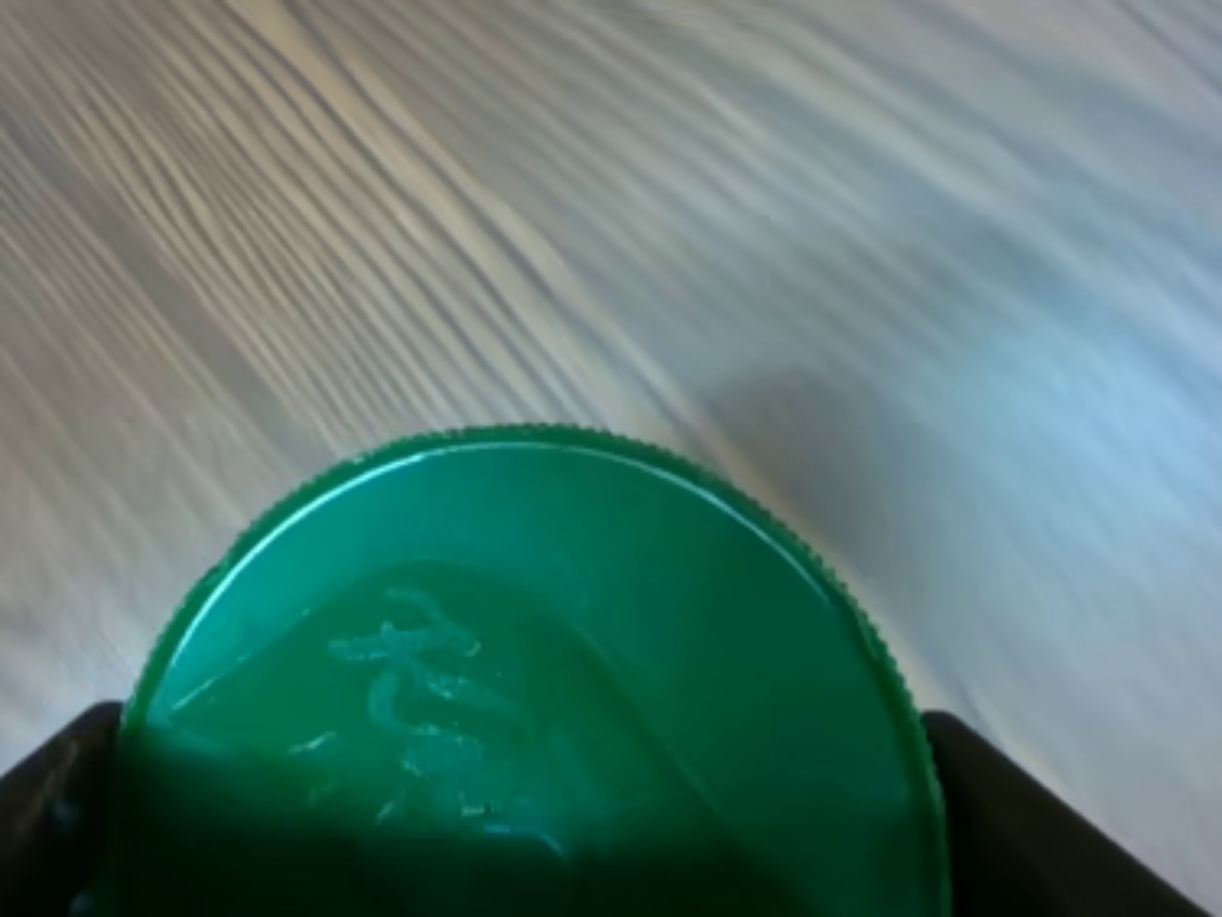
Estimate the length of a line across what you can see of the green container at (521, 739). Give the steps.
True size ≈ 6.0 cm
Edge pixels: (134, 697), (908, 697)
Size in the image = 908 - 134 = 774 px
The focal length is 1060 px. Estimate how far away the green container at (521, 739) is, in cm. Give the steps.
Distance = focal length · true size / size in the image = 1060 · 6.0 / 774 = 8.2 cm
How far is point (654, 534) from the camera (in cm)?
8.2
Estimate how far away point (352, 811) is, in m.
0.08
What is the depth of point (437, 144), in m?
0.25
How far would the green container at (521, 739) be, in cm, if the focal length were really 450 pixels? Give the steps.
Distance = focal length · true size / size in the image = 450 · 6.0 / 774 = 3.5 cm
